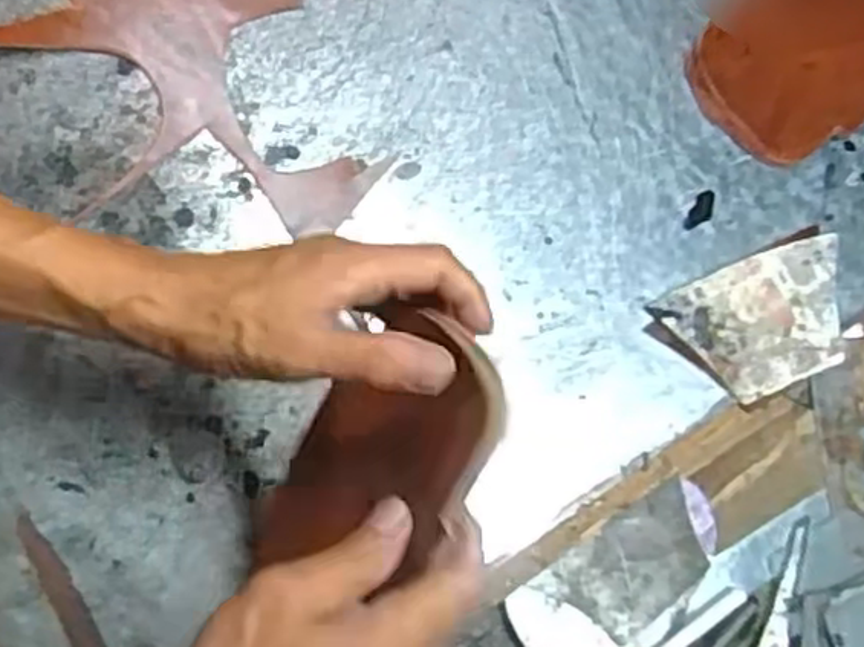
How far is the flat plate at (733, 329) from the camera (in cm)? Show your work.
Endpoints: (645, 329), (839, 244)
Actual size ~ 11.9 cm
Apparent size = sqrt((839 - 645)**2 + (329 - 244)**2) = 212 px
Focal length ~ 990 px
Distance = focal length * actual size / apparent size = 990 * 11.9 / 212 = 55.6 cm
